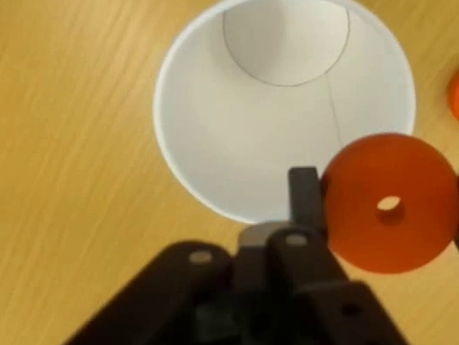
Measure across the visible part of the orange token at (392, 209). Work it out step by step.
Real size ≈ 3.5 cm
Edge pixels: (383, 134), (400, 272)
Apparent size = √((400 - 383)² + (272 - 134)²) = 139 px
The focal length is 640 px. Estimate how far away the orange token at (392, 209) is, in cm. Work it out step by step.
Depth = focal length × real size / apparent size = 640 × 3.5 / 139 = 16.1 cm
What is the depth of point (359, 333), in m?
0.092
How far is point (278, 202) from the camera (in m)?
0.246
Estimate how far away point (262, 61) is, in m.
0.317
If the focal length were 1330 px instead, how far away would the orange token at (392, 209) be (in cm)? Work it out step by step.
Depth = focal length × real size / apparent size = 1330 × 3.5 / 139 = 33.5 cm
